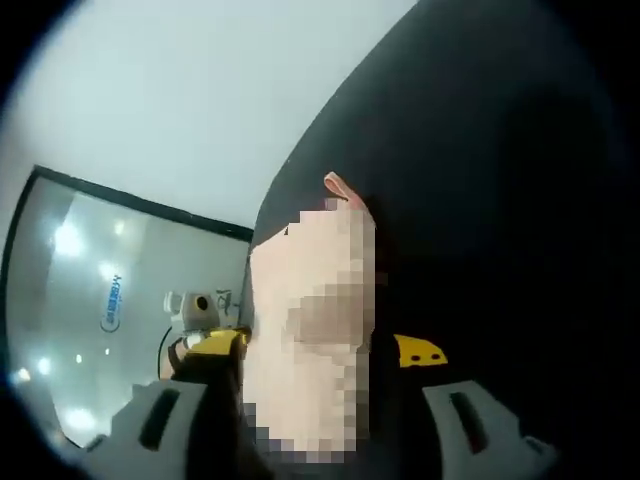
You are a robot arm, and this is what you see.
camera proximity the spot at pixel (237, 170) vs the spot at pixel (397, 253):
The spot at pixel (397, 253)
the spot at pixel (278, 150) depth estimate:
48.8 centimeters
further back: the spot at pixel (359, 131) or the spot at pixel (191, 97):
The spot at pixel (191, 97)
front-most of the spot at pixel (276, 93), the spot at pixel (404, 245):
The spot at pixel (404, 245)
